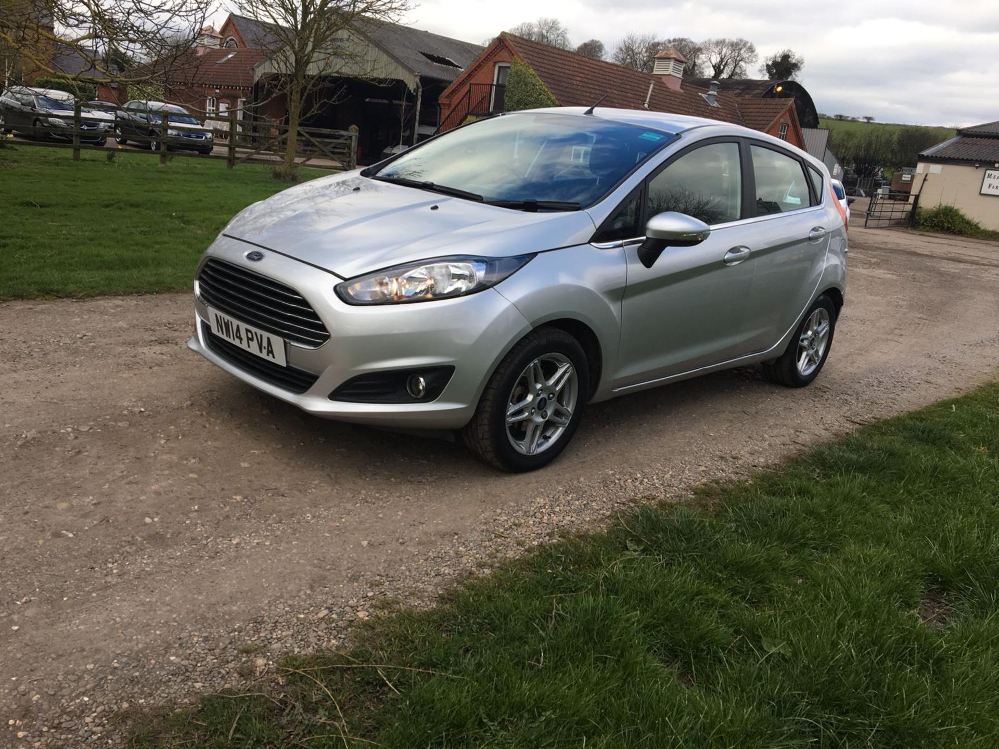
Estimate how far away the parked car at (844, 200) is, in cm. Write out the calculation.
Endpoints: (832, 179), (849, 222)
Actual span ~ 36.9 cm
Apparent span = sqrt((849 - 832)**2 + (222 - 179)**2) = 46 px
Focal length ~ 840 px
Depth = focal length * actual span / apparent span = 840 * 36.9 / 46 = 673.8 cm
